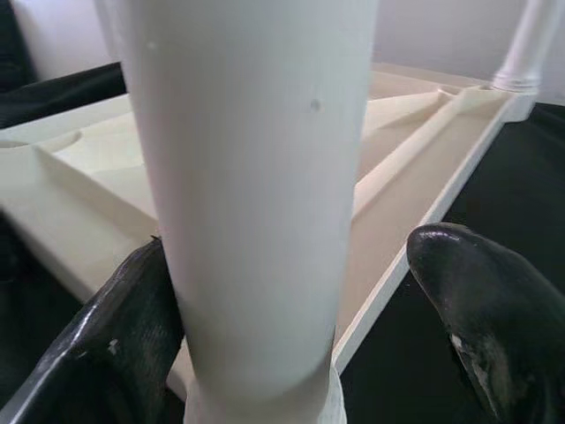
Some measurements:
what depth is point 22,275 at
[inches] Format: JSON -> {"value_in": 8.6}
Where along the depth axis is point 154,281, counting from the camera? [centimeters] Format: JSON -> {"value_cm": 6.7}
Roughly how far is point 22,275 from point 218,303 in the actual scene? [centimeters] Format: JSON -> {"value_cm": 21.7}
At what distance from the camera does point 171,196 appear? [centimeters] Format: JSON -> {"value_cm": 5.7}
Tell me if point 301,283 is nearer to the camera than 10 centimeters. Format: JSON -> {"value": true}
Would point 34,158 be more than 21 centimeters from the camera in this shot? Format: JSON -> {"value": true}
